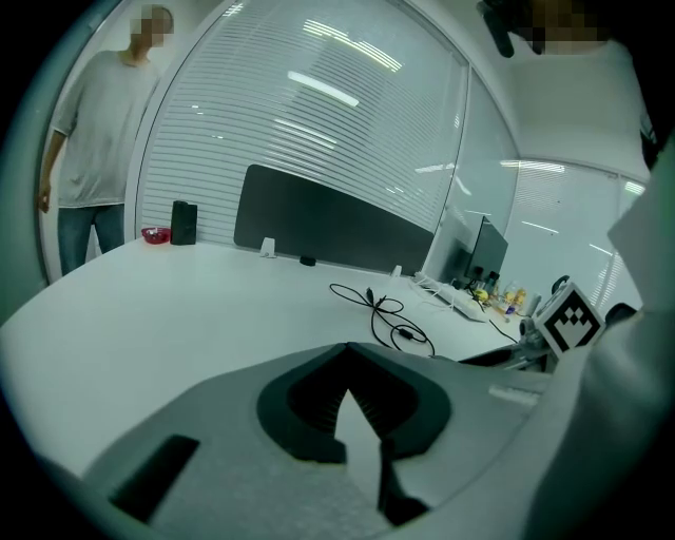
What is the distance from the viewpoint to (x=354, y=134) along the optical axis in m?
0.44

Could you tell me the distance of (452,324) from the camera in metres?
0.38

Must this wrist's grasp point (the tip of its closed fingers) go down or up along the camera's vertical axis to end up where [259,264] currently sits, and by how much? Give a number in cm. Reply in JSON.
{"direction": "up", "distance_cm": 6.1}

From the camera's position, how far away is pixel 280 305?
0.26m

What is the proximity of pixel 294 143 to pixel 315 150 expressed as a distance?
67 mm

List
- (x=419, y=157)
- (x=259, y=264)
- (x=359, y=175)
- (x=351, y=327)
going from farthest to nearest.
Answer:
(x=419, y=157) → (x=359, y=175) → (x=259, y=264) → (x=351, y=327)

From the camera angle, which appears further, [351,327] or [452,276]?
[452,276]

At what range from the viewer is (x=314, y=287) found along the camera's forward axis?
36.8 cm

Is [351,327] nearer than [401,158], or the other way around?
[351,327]

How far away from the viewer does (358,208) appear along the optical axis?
0.51m

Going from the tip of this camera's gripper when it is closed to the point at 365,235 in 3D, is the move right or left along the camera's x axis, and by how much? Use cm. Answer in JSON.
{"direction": "right", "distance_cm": 8.4}

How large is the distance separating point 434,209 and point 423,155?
0.26 meters

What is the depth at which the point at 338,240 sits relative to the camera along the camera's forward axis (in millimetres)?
532

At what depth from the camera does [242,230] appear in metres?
0.41

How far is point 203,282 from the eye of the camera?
0.23 metres

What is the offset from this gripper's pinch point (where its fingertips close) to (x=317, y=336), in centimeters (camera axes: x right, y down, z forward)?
(-4.0, 4.8, 10.8)

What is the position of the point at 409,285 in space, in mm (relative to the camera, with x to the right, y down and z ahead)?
(294, 77, 635)

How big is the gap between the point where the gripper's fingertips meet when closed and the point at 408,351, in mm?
191

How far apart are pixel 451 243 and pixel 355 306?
2.779 ft

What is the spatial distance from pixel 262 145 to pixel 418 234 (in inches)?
26.47

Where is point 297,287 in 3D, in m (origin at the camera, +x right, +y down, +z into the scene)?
(-0.093, 0.045, 0.343)

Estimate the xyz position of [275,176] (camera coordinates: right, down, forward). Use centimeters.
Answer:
(-17.7, -25.0, 38.7)

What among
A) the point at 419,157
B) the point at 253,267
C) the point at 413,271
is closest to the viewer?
the point at 253,267

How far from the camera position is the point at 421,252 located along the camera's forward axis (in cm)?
70.4

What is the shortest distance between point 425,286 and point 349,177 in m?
0.54

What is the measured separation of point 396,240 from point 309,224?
354mm

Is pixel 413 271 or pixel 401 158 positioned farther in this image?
pixel 413 271
